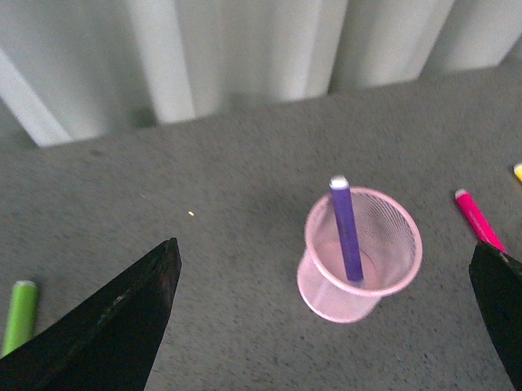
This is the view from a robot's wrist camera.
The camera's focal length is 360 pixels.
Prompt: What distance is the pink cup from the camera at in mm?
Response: 314 millimetres.

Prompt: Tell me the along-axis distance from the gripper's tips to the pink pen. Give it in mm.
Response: 267 millimetres.

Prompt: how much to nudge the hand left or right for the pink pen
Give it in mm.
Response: 197 millimetres right.

